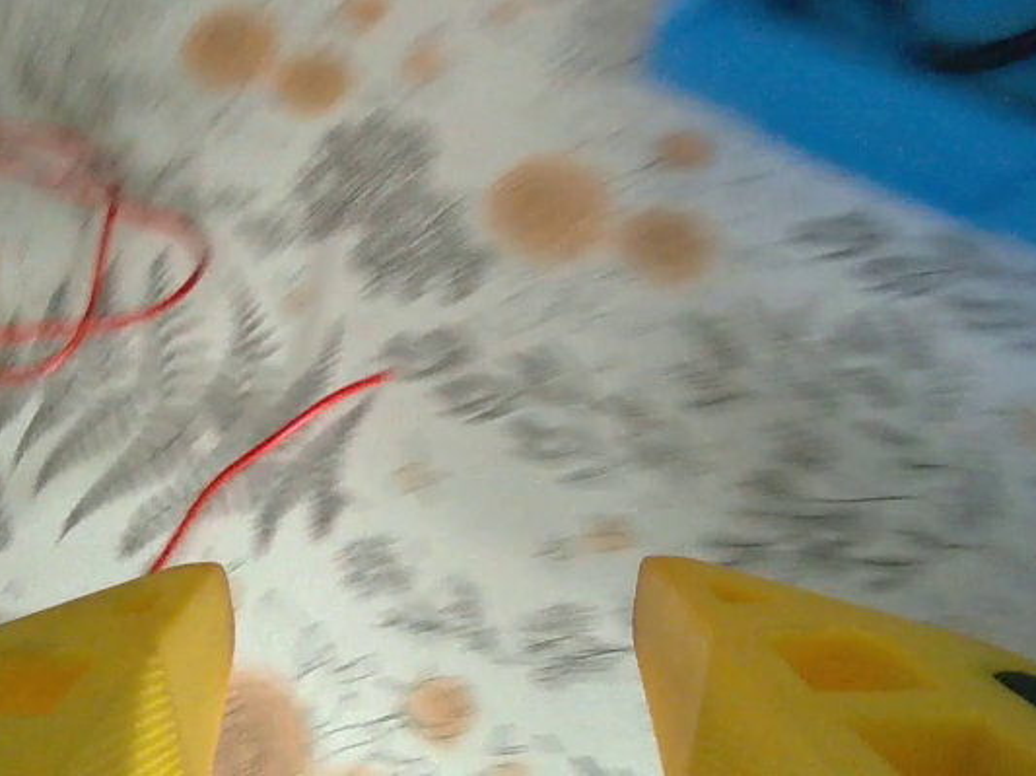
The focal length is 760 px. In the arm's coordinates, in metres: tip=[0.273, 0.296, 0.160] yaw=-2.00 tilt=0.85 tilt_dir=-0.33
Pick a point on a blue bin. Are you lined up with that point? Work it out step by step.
Blue bin: at (953, 142)
Where the gripper would land, going straight down: (488, 619)
Error right in the image: about 0.136 m
Error up in the image: about 0.116 m
Image right, in the arm's axes = (cos(yaw), sin(yaw)) = (cos(-2.00), sin(-2.00)) = (-0.416, -0.909)
Image up, in the arm's axes = (-sin(yaw), cos(yaw)) = (0.909, -0.416)
Move = error right * image right + error up * image up = 0.136 * (-0.416, -0.909) + 0.116 * (0.909, -0.416) = (0.049, -0.172) m
New position = tip + move = (0.273, 0.296) + (0.049, -0.172) = (0.322, 0.124) m
Length of the move = sqrt(0.049^2 + (-0.172)^2) = 0.179 m
Lined up (within 0.02 m)? 0.179 >= 0.02, so no
